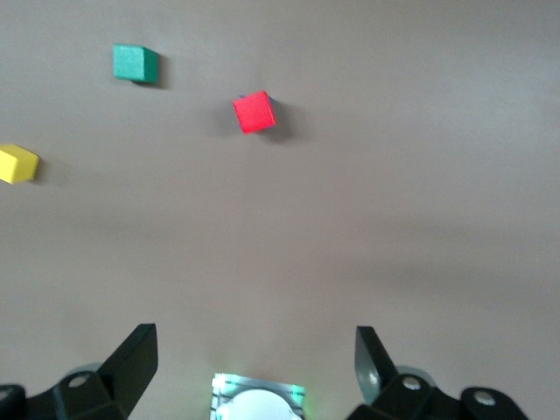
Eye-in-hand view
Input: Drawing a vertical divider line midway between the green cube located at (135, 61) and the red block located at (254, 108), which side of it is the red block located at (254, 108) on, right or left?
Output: right
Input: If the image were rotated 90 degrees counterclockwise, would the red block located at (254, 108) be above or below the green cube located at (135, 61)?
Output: above
